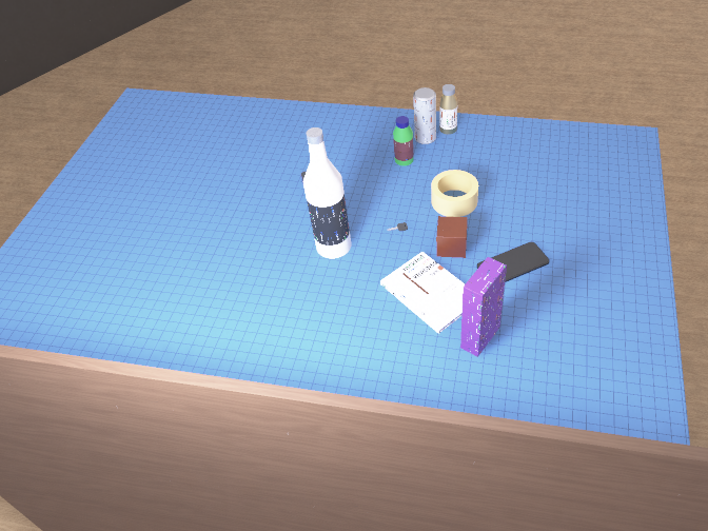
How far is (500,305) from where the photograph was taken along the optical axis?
1204mm

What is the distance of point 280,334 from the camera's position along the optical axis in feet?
4.29

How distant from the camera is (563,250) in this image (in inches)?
54.29

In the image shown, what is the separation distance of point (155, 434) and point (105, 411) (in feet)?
0.29

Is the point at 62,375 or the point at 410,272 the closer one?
the point at 62,375

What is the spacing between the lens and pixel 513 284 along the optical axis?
1.33 m

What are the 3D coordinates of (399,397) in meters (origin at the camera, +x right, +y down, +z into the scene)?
(0.082, 0.235, 1.187)

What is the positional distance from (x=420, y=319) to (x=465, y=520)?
0.37 metres

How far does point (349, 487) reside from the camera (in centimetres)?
115.0

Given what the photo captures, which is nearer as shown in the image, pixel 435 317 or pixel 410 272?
pixel 435 317

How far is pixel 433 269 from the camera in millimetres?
1365

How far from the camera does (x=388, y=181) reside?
157.2 centimetres

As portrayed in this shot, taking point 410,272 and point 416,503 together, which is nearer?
point 416,503

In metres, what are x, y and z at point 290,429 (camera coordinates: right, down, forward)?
(-0.097, 0.250, 1.030)

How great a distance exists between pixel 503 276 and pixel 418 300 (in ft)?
0.73

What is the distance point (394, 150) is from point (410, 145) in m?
0.04

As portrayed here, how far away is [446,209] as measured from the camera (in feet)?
4.80
